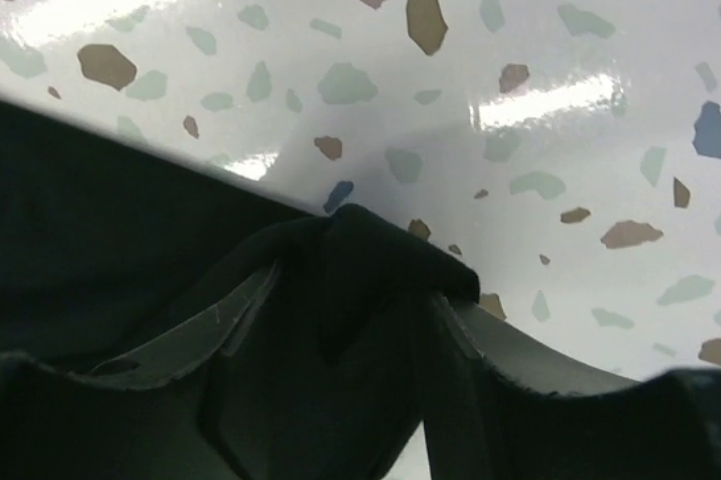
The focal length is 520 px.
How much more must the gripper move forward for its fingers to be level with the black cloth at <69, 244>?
4 centimetres
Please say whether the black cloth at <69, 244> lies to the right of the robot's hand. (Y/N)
N
